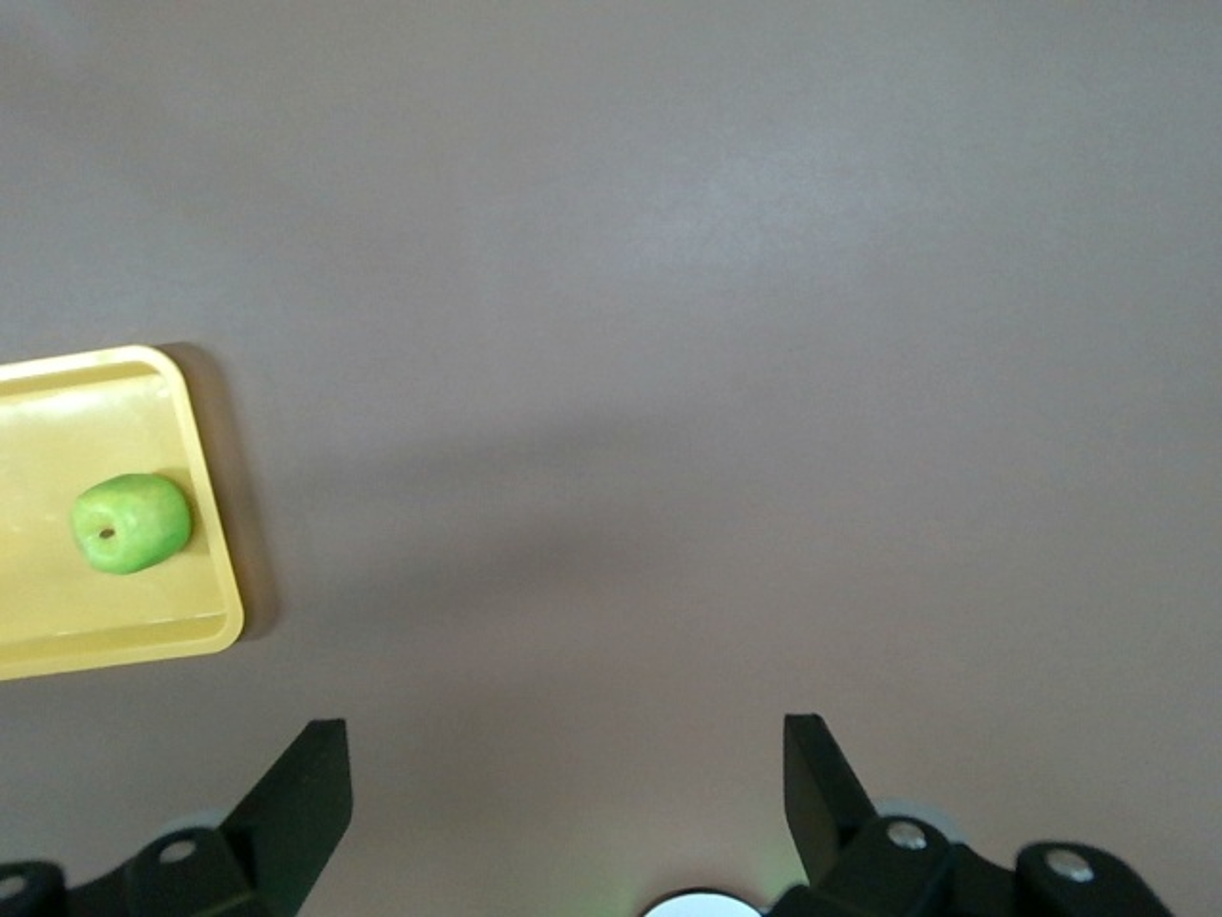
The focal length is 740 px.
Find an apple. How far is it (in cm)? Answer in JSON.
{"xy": [134, 522], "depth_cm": 56.2}
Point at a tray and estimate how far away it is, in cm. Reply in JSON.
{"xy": [113, 642], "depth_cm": 63.6}
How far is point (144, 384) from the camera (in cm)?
60.7
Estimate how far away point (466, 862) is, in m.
0.694
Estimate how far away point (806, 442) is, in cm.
60.0
